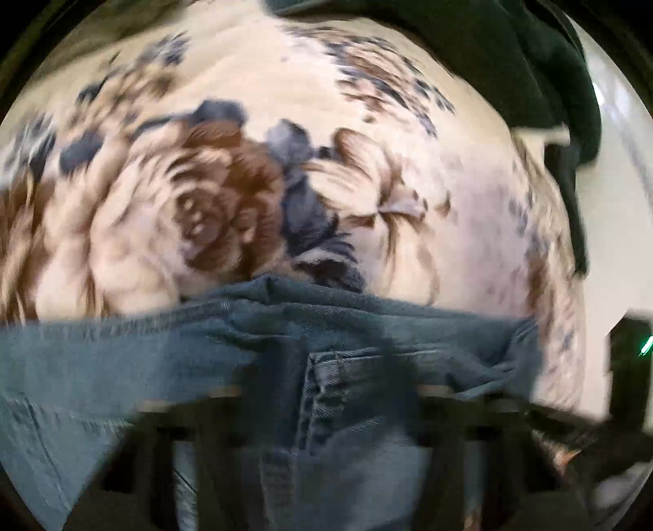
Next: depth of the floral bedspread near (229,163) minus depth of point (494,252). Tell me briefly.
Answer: Roughly -8 centimeters.
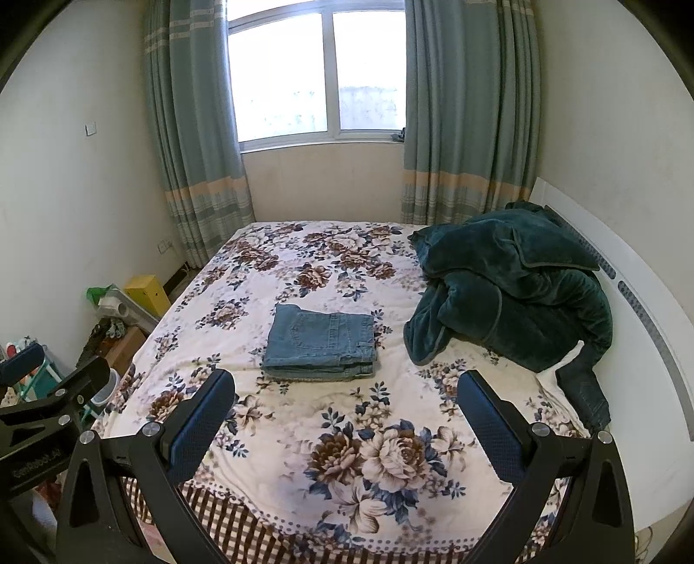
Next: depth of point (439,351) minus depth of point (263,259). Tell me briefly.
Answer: Roughly -50 centimeters.
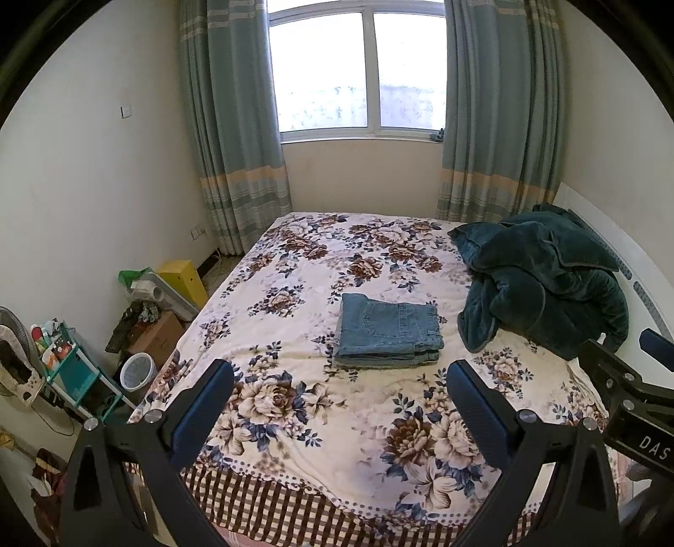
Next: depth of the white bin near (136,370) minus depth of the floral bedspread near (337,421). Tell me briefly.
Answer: Roughly 42 centimeters.
